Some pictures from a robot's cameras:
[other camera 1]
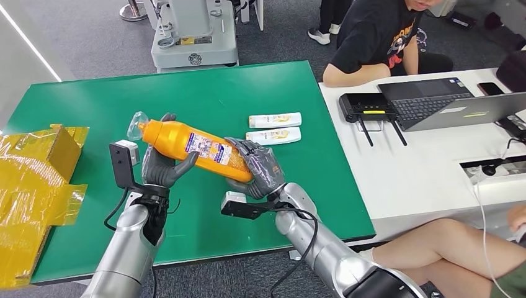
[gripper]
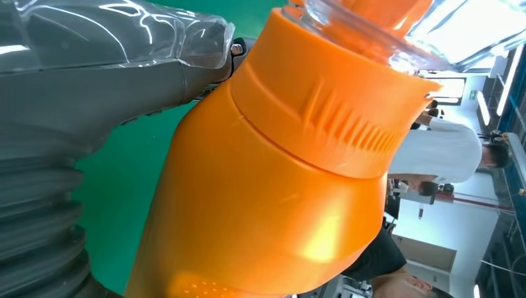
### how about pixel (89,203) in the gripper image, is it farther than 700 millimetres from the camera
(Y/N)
N.

